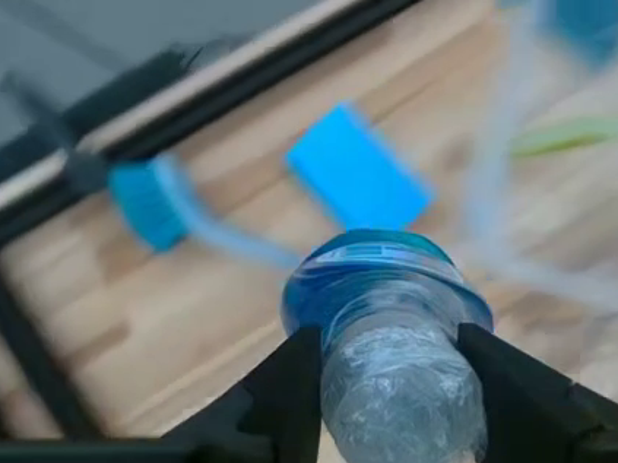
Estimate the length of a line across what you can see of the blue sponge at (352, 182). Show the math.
Physical span: about 6.4 cm
Opposite edges: (326, 206), (387, 150)
Span in pixels = sqrt((387 - 326)^2 + (206 - 150)^2) = 83 px
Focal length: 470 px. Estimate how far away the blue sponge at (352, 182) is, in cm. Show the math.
Depth = focal length * physical span / span in pixels = 470 * 6.4 / 83 = 36.2 cm
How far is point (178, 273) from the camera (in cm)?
36.1
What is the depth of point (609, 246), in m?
0.387
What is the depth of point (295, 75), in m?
0.377
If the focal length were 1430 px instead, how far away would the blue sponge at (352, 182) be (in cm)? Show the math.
Depth = focal length * physical span / span in pixels = 1430 * 6.4 / 83 = 110.3 cm
